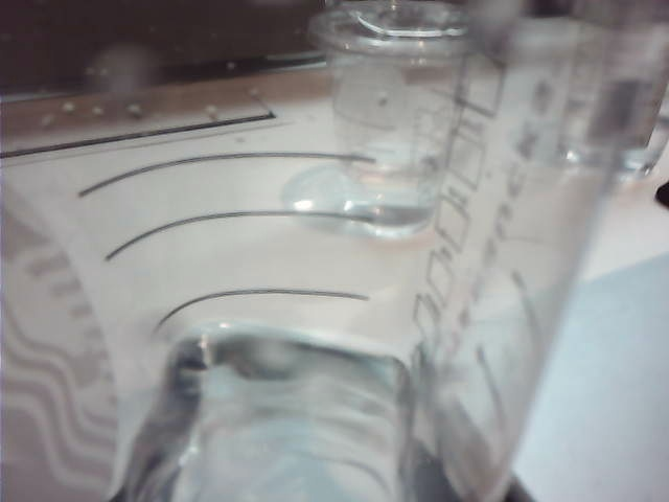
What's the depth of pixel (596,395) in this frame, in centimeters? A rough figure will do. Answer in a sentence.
By my estimate, pixel (596,395) is 16cm from the camera.

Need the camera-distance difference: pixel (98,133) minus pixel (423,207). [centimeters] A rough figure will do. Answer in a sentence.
Pixel (98,133) sits deeper in the scene than pixel (423,207), by 12cm.

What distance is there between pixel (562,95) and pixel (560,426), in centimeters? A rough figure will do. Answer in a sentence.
The real-world distance between pixel (562,95) and pixel (560,426) is approximately 27cm.

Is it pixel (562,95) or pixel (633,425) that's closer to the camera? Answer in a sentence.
Of pixel (562,95) and pixel (633,425), nearest the camera position is pixel (633,425).

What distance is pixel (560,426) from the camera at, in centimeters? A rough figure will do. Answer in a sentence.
The photo places pixel (560,426) at a depth of 15cm.

